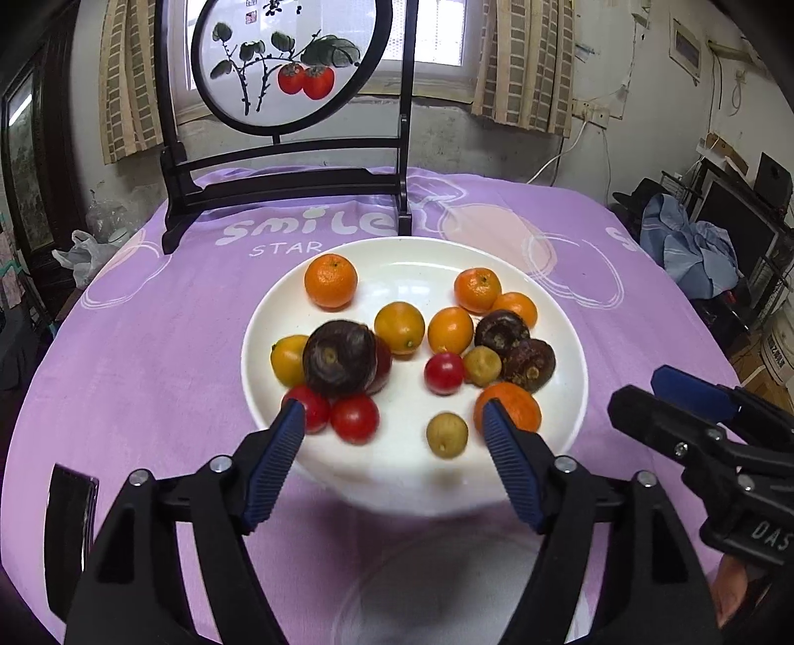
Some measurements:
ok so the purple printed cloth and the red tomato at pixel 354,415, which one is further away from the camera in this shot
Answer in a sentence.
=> Out of the purple printed cloth and the red tomato at pixel 354,415, the one further from the camera is the purple printed cloth.
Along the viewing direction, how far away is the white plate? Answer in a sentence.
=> From where the picture was taken, the white plate is about 6.6 inches away.
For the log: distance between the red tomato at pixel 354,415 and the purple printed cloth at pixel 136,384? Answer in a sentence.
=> The 3D distance between the red tomato at pixel 354,415 and the purple printed cloth at pixel 136,384 comes to 8.0 inches.
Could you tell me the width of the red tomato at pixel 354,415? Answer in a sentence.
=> The width across the red tomato at pixel 354,415 works out to 1.1 inches.
